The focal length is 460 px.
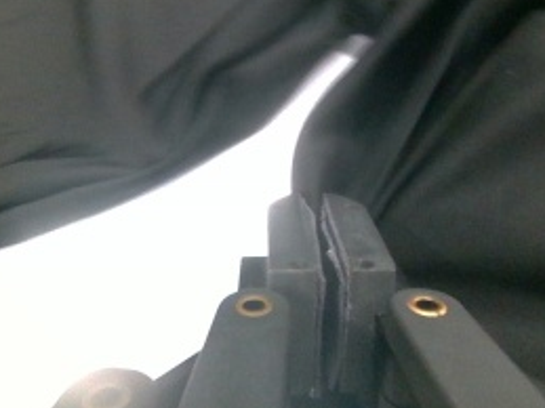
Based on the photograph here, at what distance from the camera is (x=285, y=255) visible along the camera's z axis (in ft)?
0.257

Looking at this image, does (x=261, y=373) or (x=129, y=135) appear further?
(x=129, y=135)

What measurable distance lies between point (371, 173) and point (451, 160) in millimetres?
25

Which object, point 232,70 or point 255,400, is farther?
point 232,70

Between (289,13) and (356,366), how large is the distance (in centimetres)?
13.2

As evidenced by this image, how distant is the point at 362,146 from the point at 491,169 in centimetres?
3.8

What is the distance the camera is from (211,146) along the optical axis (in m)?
0.153

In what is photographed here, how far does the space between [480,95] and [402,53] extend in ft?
0.095

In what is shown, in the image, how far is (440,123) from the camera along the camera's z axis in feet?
0.474

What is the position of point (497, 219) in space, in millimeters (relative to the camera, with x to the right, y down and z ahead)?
(61, 4, 124)

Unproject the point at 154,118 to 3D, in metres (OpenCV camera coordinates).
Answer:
(-0.041, -0.030, 0.160)

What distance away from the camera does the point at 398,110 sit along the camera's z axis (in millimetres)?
145

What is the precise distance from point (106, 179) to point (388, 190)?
0.089 meters

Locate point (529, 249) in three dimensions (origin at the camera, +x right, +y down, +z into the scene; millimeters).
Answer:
(66, 12, 118)

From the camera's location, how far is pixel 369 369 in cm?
7.7

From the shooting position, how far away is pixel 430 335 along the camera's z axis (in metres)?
0.063

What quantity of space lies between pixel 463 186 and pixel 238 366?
9.9cm

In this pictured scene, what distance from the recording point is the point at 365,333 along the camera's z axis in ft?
0.247

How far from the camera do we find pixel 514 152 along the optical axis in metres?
0.137

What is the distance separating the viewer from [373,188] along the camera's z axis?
132 millimetres

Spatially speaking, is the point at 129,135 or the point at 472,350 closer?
the point at 472,350
